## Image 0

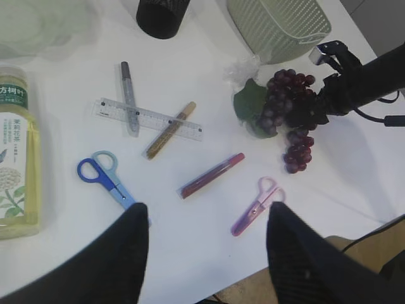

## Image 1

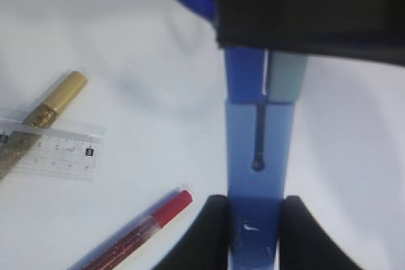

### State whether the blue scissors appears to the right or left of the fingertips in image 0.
Left.

